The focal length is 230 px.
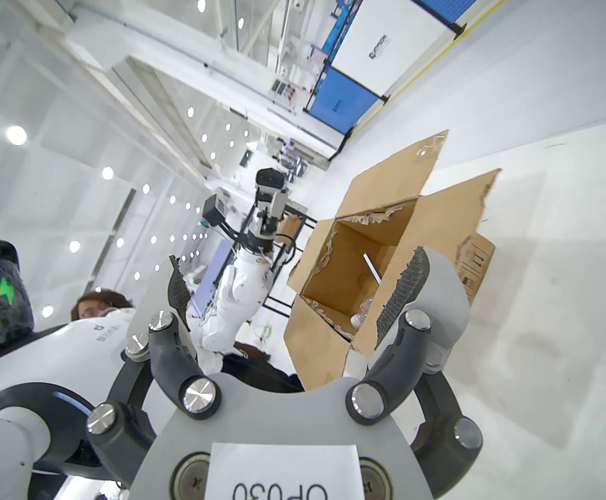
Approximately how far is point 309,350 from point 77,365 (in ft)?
1.34

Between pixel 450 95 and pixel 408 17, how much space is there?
1.31 meters

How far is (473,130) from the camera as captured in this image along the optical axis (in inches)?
54.55

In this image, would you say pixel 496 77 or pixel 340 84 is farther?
pixel 340 84

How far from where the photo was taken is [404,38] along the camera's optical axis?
2.49 metres

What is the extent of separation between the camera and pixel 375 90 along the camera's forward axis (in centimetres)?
343.0

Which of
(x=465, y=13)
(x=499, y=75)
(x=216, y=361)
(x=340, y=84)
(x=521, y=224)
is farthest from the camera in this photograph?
(x=340, y=84)

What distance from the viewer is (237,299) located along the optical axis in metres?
0.49

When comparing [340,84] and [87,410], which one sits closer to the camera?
[87,410]

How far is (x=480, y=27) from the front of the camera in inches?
66.94

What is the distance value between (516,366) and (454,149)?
1.72 metres

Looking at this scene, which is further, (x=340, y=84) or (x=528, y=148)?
(x=340, y=84)

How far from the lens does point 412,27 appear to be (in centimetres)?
232.7

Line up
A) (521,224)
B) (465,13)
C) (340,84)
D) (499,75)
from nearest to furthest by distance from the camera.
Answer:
1. (521,224)
2. (499,75)
3. (465,13)
4. (340,84)

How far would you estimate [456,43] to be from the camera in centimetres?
201.8

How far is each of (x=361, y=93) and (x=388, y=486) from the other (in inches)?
176.50

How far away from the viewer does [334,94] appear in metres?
3.92

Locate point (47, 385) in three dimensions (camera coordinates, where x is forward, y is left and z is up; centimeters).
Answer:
(32.5, 38.4, -22.5)

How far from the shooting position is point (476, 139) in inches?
52.48

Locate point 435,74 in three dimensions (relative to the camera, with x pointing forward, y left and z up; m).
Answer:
(2.197, -1.506, 1.756)

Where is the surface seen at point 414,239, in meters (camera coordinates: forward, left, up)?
(0.299, -0.166, 0.004)

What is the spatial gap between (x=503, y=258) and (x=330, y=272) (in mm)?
368

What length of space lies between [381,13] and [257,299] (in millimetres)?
3478
